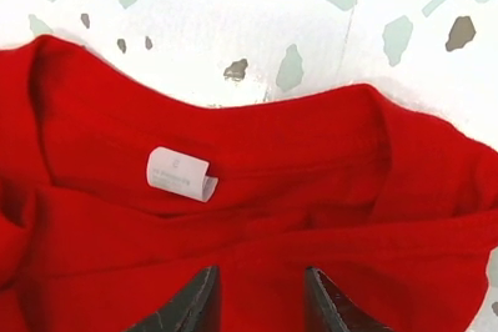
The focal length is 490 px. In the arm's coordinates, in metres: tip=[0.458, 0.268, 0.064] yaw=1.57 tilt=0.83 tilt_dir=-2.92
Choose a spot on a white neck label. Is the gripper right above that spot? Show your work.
White neck label: pixel (175, 172)
Spot straight below the gripper: (278, 265)
Offset right in the image ≈ -0.040 m
Offset up in the image ≈ 0.033 m
Image right, in the arm's axes = (cos(yaw), sin(yaw)) = (cos(1.57), sin(1.57)) = (0.001, 1.000)
Image up, in the arm's axes = (-sin(yaw), cos(yaw)) = (-1.000, 0.001)
Move = offset right × image right + offset up × image up = -0.040 × (0.001, 1.000) + 0.033 × (-1.000, 0.001) = (-0.033, -0.040) m
Goal = tip + move = (0.458, 0.268) + (-0.033, -0.040) = (0.425, 0.228) m
Distance to move = √((-0.033)² + (-0.040)²) = 0.052 m
Lined up (within 0.02 m)? 0.052 ≥ 0.02, so no
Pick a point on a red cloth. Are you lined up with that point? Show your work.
Red cloth: pixel (23, 237)
Spot straight below the gripper: (278, 265)
Offset right in the image ≈ -0.106 m
Offset up in the image ≈ 0.008 m
Image right, in the arm's axes = (cos(yaw), sin(yaw)) = (cos(1.57), sin(1.57)) = (0.001, 1.000)
Image up, in the arm's axes = (-sin(yaw), cos(yaw)) = (-1.000, 0.001)
Move = offset right × image right + offset up × image up = -0.106 × (0.001, 1.000) + 0.008 × (-1.000, 0.001) = (-0.008, -0.106) m
Goal = tip + move = (0.458, 0.268) + (-0.008, -0.106) = (0.450, 0.162) m
Distance to move = √((-0.008)² + (-0.106)²) = 0.106 m
Lined up (within 0.02 m)? 0.106 ≥ 0.02, so no
